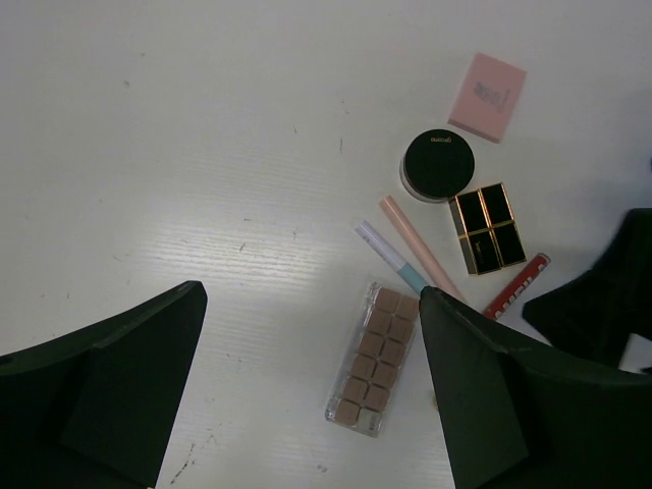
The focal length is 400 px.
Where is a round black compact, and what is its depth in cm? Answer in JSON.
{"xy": [438, 164], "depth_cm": 35.2}
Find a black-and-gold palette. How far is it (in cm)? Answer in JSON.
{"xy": [489, 227], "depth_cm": 35.4}
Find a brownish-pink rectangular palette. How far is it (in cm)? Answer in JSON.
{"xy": [374, 359], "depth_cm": 35.3}
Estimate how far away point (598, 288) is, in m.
0.225
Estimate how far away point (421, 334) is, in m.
0.365
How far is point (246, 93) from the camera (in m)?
0.382
